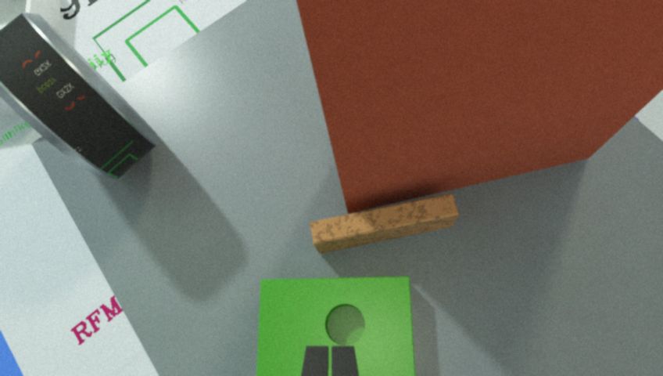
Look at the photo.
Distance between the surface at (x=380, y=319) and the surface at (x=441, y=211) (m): 0.057
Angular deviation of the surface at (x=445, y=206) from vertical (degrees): 90
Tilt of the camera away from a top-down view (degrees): 20
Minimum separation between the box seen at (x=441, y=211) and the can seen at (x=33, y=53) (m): 0.092
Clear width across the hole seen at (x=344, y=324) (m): 0.019
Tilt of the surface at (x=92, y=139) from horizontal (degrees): 69
